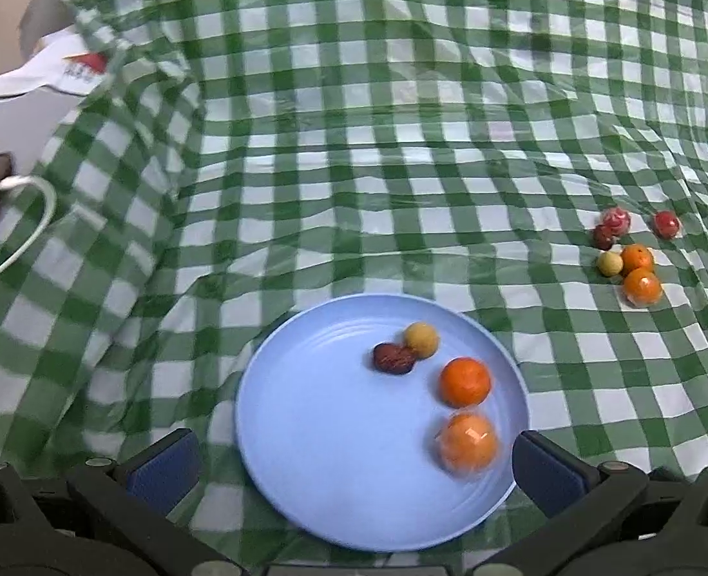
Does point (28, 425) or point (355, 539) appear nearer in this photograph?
point (28, 425)

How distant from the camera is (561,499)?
10.1 centimetres

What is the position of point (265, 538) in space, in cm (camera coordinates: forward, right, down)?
(26.0, -5.4, 15.1)

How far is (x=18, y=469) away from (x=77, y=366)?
87mm

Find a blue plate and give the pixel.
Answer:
[309,467]

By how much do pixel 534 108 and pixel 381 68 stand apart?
8.36 inches

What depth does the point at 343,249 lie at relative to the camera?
446 millimetres

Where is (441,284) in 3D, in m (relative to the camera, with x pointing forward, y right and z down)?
(0.417, 0.077, -0.004)

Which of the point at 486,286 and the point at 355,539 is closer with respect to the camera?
the point at 355,539

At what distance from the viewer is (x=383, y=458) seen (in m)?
0.305

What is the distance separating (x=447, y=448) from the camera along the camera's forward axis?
0.290 m

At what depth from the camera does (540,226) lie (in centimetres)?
47.8

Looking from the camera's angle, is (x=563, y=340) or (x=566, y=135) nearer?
(x=563, y=340)

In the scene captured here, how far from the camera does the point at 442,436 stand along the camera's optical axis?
0.294 m

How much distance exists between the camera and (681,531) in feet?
0.191

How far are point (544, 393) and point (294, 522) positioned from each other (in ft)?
0.681

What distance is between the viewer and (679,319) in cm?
38.6

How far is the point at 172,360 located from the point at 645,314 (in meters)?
0.426
